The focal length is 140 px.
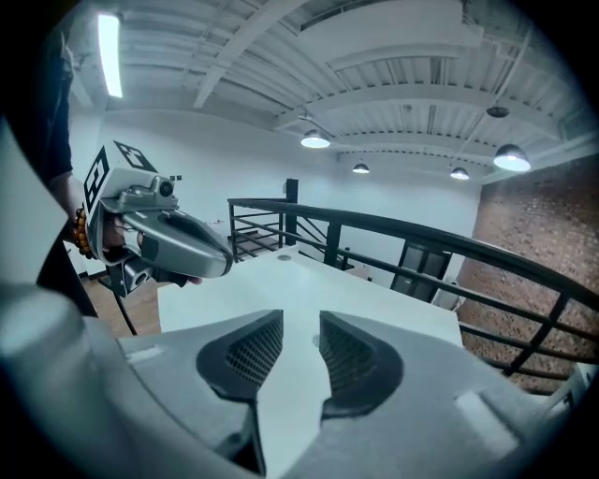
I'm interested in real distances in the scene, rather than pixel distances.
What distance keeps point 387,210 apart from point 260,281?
18.894 ft

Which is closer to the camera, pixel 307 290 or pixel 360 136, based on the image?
pixel 307 290

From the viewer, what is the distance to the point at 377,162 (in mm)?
4648

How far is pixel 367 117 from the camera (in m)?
2.56

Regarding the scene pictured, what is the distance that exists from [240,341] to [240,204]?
167.1 cm

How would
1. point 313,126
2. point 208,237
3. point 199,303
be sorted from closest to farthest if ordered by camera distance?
point 208,237, point 199,303, point 313,126

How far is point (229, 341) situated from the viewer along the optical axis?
0.186 feet

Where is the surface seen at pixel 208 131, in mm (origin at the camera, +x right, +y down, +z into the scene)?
(-1905, -2207, 2161)

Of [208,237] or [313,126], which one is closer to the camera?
[208,237]

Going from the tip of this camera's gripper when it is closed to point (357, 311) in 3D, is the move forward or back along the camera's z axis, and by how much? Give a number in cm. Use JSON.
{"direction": "forward", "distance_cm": 26.6}

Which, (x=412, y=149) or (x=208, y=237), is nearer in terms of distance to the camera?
(x=208, y=237)

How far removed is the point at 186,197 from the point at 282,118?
2862 mm

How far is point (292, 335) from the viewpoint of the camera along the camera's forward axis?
0.29 m

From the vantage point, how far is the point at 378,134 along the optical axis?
3.28 m

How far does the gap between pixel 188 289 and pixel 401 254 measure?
6222mm

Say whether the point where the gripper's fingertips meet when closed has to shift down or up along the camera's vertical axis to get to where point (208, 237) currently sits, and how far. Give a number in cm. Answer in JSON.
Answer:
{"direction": "up", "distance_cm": 5.5}

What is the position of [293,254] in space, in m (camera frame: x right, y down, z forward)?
(-0.040, 0.076, 0.707)

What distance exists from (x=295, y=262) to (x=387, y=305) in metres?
0.40

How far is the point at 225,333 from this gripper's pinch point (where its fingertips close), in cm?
5.6

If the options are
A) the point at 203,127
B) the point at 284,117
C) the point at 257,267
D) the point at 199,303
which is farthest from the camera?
the point at 284,117

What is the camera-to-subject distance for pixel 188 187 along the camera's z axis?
88.33 inches

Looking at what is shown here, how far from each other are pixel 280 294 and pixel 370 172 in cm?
592.2

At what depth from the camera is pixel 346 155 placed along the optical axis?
5200 mm

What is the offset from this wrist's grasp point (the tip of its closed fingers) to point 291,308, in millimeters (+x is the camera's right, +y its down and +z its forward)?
(-20, 141, 264)

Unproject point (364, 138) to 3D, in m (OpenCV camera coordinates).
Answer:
(1.922, -3.051, 3.562)

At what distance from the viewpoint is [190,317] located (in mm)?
284

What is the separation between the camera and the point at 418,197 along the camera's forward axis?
13.661ft
